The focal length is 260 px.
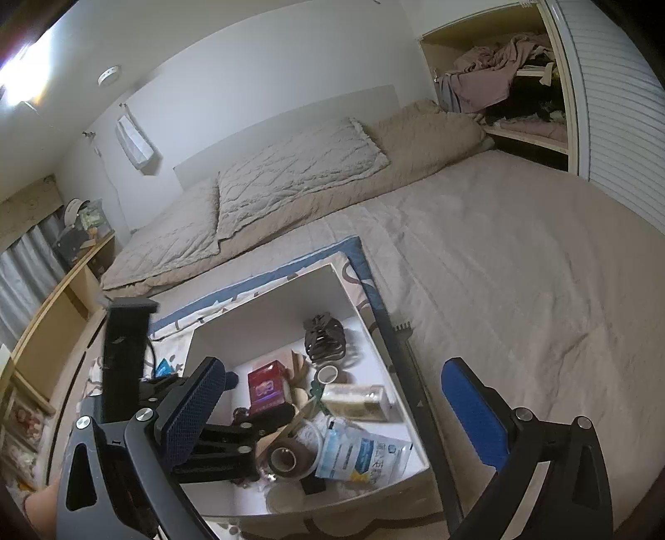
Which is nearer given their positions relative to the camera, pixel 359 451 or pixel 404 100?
pixel 359 451

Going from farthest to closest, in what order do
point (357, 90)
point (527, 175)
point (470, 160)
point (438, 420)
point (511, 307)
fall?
point (357, 90) → point (470, 160) → point (527, 175) → point (511, 307) → point (438, 420)

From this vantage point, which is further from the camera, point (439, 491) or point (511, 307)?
point (511, 307)

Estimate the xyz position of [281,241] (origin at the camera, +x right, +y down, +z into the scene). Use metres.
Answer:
(-0.181, -0.152, 0.847)

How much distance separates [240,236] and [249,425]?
826mm

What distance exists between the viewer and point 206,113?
887 mm

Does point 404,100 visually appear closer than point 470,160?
No

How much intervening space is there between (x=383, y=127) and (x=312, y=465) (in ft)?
3.947

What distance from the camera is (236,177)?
35.69 inches

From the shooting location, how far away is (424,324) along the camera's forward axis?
0.394 meters

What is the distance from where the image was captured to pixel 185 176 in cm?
104.0

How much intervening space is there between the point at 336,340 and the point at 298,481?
202 mm

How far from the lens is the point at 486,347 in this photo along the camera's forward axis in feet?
1.034

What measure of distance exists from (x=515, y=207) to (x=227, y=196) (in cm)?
96.9

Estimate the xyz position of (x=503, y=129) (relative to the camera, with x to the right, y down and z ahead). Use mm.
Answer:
(709, -660, 756)

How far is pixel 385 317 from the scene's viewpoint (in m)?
0.433

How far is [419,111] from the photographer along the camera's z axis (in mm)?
961

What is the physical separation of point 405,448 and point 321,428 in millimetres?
100

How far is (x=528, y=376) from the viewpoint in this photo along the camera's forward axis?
25.2cm

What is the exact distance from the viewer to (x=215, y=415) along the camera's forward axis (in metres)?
0.328

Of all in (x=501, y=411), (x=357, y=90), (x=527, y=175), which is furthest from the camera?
(x=357, y=90)

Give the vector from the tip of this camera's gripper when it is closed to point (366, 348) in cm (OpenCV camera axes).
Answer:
(4.8, 6.0, 25.4)

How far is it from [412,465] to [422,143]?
3.338 feet

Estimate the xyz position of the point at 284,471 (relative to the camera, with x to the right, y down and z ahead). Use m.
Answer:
(-0.056, 0.203, 0.224)

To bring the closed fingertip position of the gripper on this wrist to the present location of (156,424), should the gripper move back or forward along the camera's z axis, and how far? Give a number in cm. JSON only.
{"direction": "back", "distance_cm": 7.2}

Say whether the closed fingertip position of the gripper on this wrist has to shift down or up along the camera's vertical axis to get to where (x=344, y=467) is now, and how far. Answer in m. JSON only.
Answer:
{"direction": "down", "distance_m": 0.155}

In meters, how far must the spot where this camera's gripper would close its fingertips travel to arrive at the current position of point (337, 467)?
0.182
